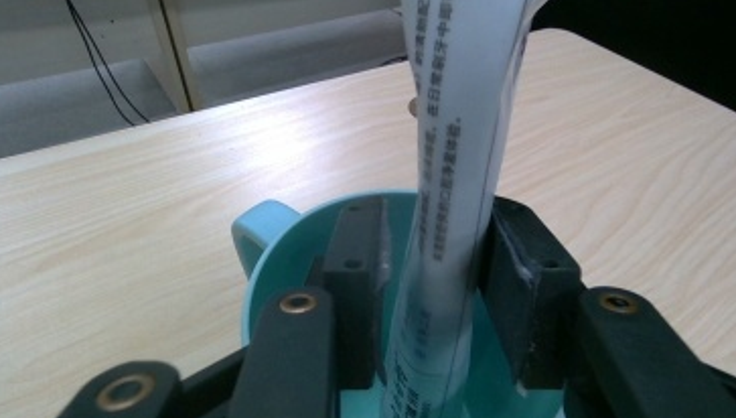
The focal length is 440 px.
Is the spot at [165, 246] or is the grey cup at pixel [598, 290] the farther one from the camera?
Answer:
not in view
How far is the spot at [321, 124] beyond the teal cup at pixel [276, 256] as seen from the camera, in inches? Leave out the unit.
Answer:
9
